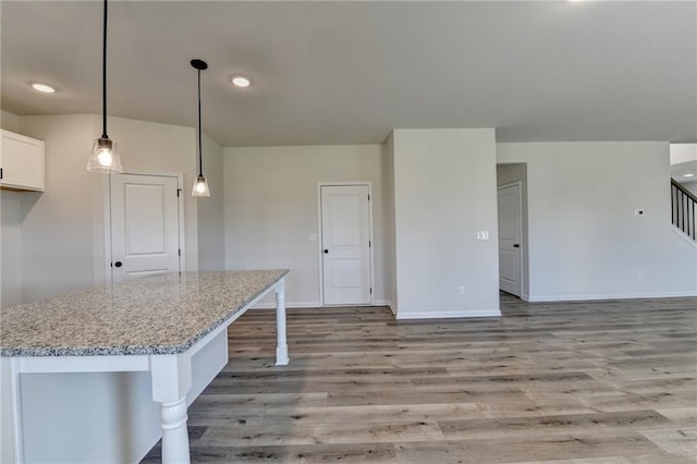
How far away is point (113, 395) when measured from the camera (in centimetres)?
146

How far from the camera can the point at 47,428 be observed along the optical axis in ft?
3.86

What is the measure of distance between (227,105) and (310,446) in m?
3.10

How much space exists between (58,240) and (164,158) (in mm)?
1407

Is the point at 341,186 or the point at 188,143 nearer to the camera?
the point at 188,143

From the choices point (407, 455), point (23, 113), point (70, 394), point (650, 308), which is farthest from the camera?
point (650, 308)

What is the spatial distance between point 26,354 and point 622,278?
666 cm

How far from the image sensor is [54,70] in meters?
2.40

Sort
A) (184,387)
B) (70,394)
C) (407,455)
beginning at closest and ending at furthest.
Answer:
(184,387), (70,394), (407,455)

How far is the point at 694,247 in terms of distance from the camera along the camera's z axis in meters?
4.78

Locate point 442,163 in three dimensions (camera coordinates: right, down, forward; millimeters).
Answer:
(1257, -908, 4008)

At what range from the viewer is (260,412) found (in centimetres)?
205

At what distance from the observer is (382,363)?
2.75 meters

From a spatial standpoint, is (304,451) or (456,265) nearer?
(304,451)

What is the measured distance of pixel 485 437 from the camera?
1768 millimetres

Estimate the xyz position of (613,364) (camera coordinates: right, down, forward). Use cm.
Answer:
(232, 116, 263)

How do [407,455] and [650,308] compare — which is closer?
[407,455]

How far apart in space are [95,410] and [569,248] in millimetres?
5789

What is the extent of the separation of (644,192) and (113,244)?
7.54 metres

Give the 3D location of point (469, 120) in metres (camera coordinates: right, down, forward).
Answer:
(1.50, -1.38, 3.70)

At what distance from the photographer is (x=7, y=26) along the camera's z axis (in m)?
1.89

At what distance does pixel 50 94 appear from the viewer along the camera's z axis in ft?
9.14

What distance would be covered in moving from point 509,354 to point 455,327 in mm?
820
